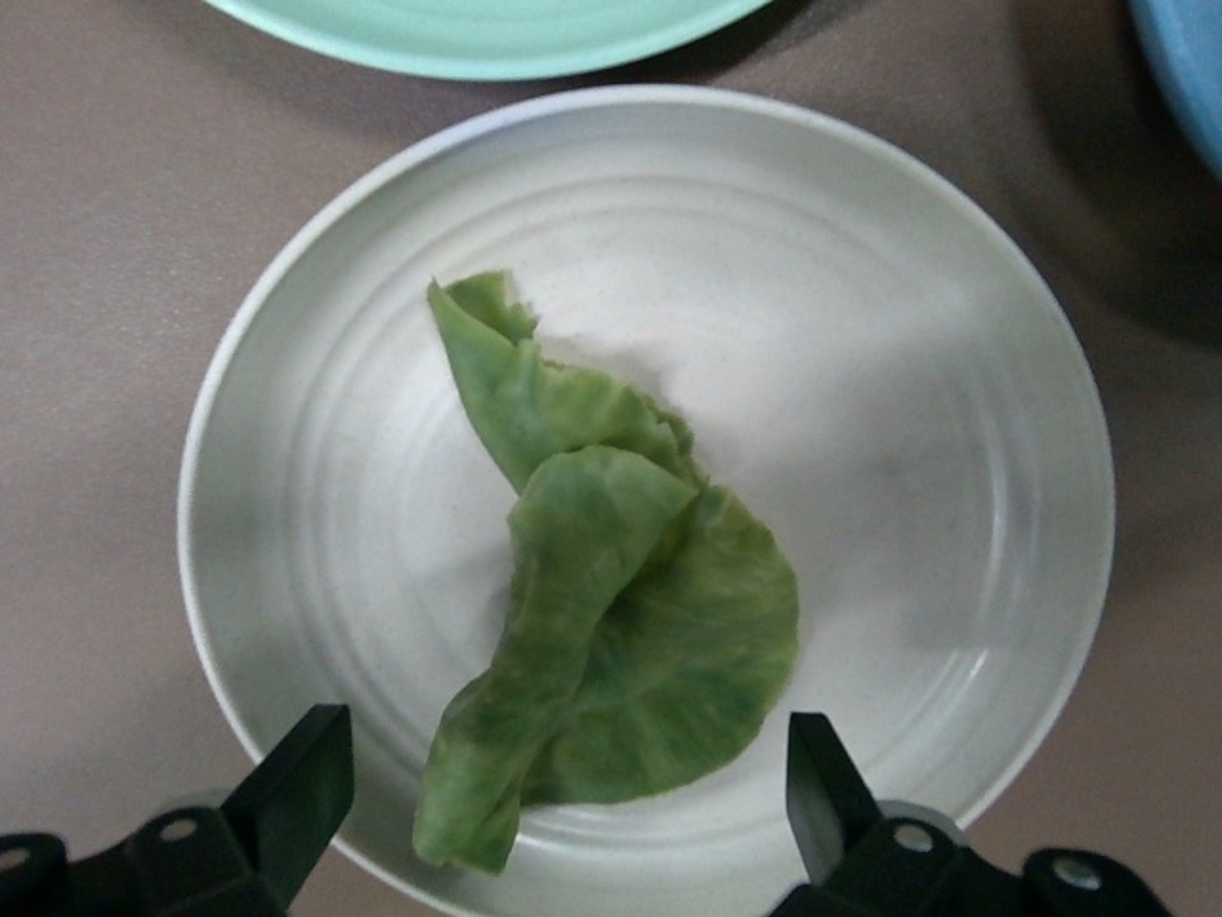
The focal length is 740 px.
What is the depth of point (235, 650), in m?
0.164
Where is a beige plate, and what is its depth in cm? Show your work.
Position in the image: (917, 423)
Opposite edges: (178, 501), (1114, 501)
Span in pixels = 1114 - 178 = 936 px
Physical span ≈ 19.3 cm
Distance from the camera = focal length * physical span / span in pixels = 740 * 19.3 / 936 = 15.3 cm
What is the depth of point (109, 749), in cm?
19.8
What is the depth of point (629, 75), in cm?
15.0
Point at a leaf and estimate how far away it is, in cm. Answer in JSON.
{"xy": [568, 767], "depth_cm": 18.3}
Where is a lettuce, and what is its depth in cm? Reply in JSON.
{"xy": [611, 612], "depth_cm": 16.4}
